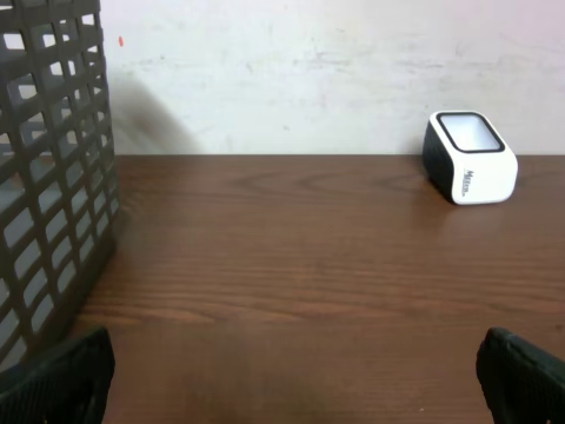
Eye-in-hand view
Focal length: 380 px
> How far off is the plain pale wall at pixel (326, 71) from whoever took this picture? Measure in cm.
55.9 cm
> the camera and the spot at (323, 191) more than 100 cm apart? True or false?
false
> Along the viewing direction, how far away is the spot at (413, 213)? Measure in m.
0.468 m
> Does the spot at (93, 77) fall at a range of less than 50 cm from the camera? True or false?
true
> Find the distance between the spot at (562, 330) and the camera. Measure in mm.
309 mm
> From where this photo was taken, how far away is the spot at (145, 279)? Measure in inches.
14.5 in
